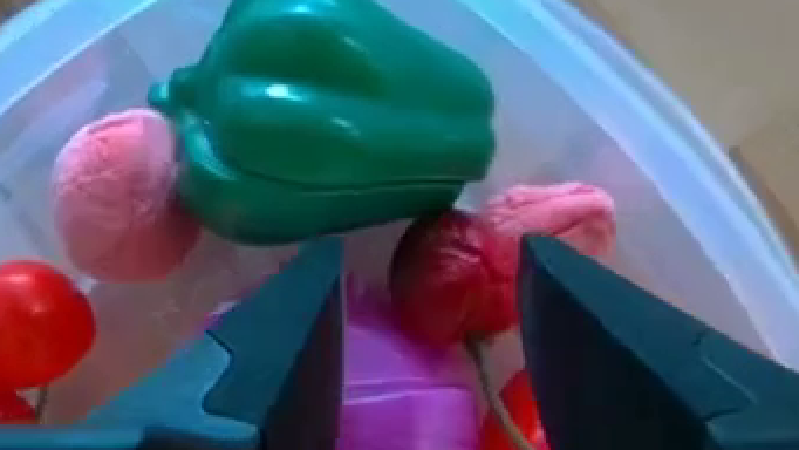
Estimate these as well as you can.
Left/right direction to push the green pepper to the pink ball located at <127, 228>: left.
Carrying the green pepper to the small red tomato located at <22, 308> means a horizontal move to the left in the frame.
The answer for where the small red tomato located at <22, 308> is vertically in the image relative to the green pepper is down.
